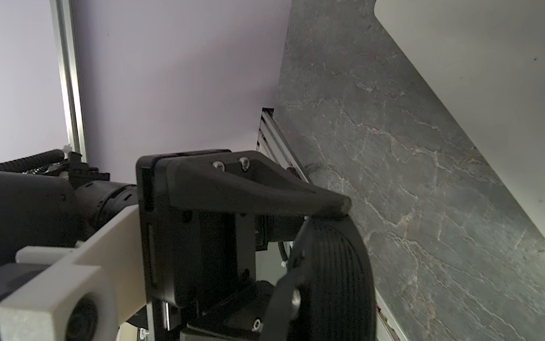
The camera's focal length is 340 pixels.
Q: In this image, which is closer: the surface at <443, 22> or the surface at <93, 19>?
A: surface at <443, 22>
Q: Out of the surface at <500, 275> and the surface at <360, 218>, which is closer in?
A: surface at <500, 275>
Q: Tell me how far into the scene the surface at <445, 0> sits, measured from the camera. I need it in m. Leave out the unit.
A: 0.269
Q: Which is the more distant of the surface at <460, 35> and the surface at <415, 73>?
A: surface at <415, 73>
